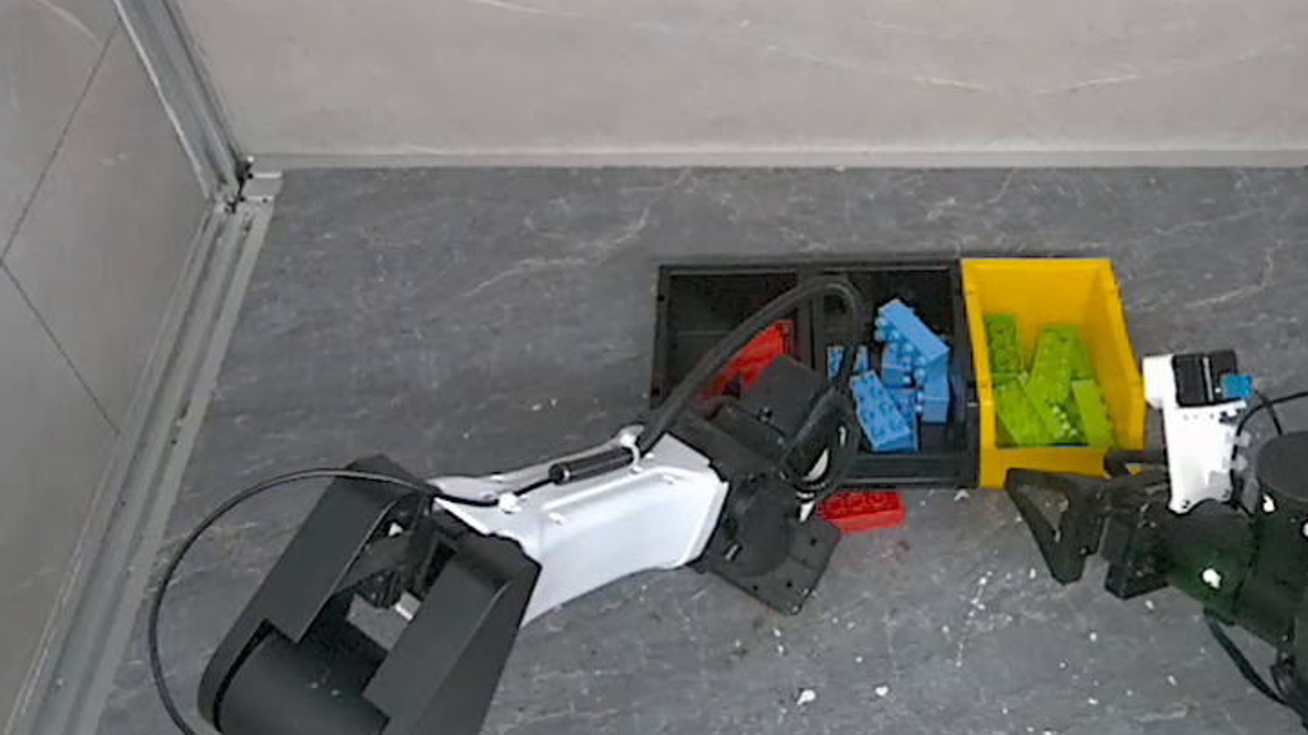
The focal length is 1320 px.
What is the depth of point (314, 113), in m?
1.242
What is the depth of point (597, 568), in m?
0.616
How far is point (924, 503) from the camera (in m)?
1.004
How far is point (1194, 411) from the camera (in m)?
0.764
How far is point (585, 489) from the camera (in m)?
0.608
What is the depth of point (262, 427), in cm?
105.3
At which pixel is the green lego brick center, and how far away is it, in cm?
(1034, 409), 103.4 cm
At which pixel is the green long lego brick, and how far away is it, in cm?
(1058, 352), 105.5 cm
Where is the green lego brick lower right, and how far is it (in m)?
(1094, 411), 1.019 m
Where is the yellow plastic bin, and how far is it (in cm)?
(1085, 296), 107.3 cm
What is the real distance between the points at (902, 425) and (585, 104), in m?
0.449
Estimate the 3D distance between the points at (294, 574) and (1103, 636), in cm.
60.1
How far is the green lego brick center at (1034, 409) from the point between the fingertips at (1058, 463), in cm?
17.7
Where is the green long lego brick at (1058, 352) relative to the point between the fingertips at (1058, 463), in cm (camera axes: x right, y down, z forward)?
3.9, -6.1, 19.6
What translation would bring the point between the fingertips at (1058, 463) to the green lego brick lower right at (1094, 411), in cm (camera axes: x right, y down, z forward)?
6.0, -1.8, 16.0
